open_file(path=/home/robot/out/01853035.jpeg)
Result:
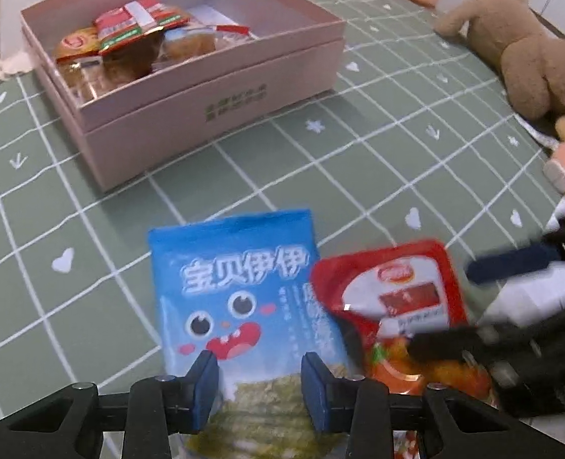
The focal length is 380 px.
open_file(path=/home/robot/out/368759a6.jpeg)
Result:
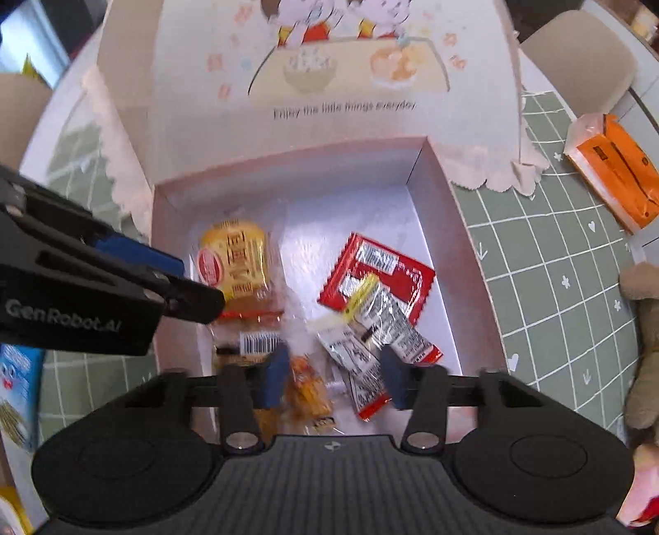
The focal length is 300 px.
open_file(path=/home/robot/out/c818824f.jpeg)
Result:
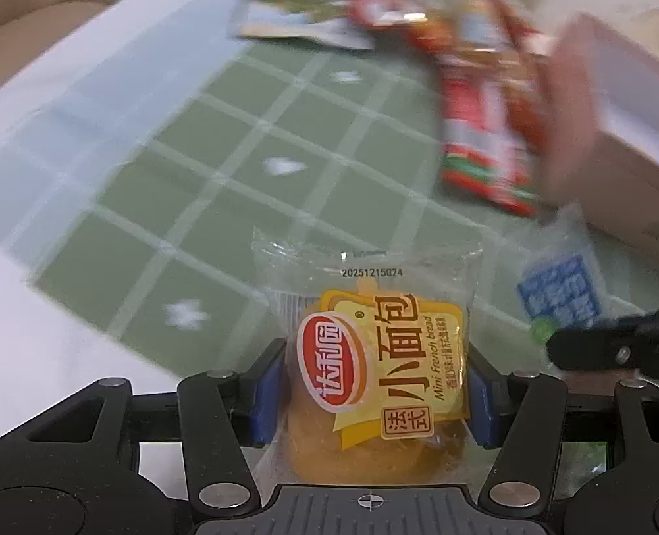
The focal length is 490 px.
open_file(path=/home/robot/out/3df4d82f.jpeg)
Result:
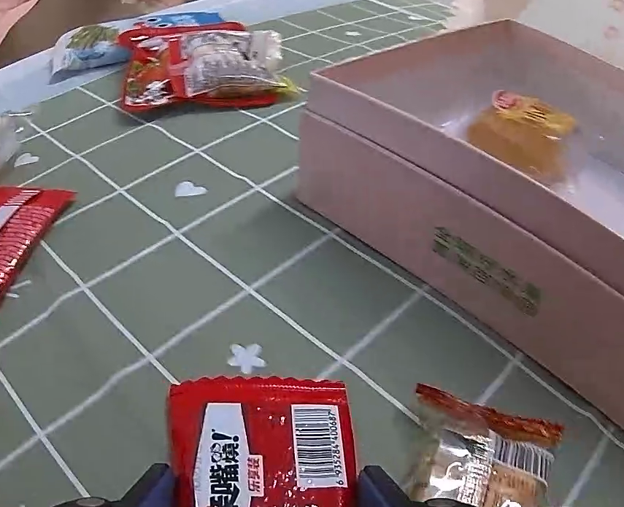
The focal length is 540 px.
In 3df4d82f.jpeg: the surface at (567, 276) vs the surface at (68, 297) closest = surface at (567, 276)
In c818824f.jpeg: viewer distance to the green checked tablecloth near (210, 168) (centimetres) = 24.7
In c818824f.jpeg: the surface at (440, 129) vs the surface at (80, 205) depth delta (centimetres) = 9.1
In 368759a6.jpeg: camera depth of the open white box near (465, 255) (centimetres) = 18.0
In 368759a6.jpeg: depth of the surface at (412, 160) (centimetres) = 21.8
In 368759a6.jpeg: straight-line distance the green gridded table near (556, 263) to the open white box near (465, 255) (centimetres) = 15.5
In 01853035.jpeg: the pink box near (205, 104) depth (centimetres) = 21.9
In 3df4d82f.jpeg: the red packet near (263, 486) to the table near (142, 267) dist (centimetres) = 12.5
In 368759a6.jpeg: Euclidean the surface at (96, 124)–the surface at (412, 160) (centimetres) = 39.2
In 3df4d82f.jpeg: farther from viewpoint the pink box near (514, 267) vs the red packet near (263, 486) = pink box
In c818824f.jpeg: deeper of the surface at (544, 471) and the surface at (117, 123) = surface at (117, 123)
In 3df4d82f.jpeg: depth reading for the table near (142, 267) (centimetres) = 22.3
